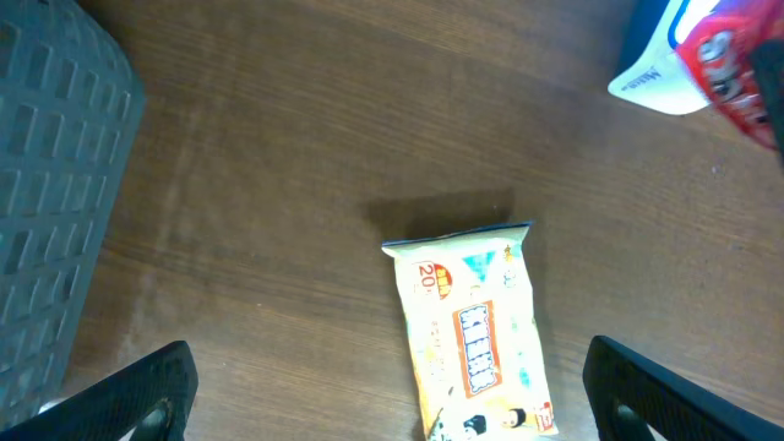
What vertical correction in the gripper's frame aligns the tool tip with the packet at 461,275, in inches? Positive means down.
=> 5
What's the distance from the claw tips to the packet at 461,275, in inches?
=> 10
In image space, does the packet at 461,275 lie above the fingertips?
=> yes
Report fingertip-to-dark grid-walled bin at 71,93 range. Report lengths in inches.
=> 11
